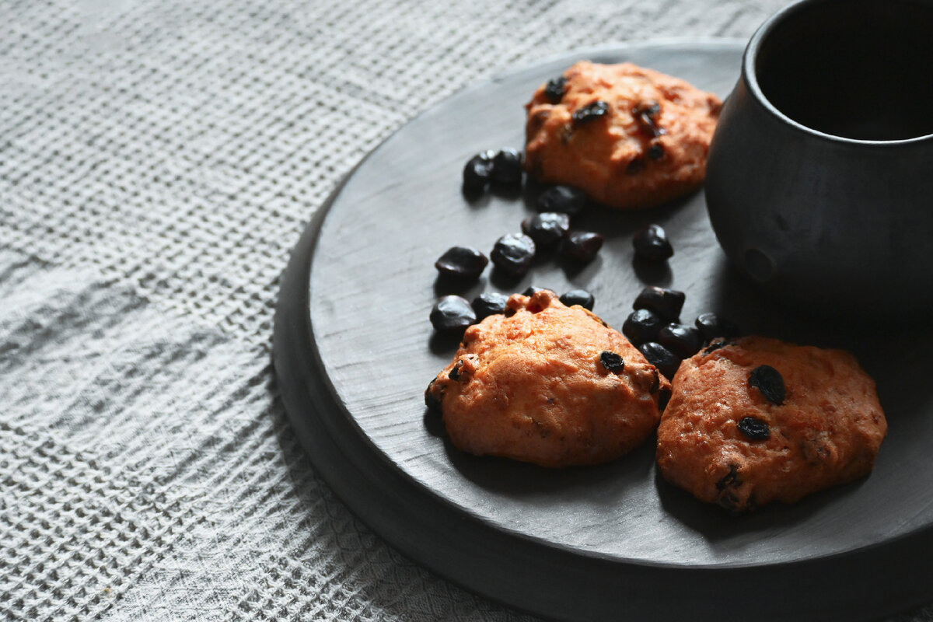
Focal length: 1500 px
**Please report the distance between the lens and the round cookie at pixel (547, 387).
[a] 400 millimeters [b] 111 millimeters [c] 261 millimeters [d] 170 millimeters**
a

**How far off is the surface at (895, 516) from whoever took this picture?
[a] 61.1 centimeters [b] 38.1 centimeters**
b

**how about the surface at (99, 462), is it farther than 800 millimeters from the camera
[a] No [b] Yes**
a

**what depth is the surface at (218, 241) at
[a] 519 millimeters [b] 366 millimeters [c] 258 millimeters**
a

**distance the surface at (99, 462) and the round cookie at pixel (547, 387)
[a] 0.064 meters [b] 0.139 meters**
b

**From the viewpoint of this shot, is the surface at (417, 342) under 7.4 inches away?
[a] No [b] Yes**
a

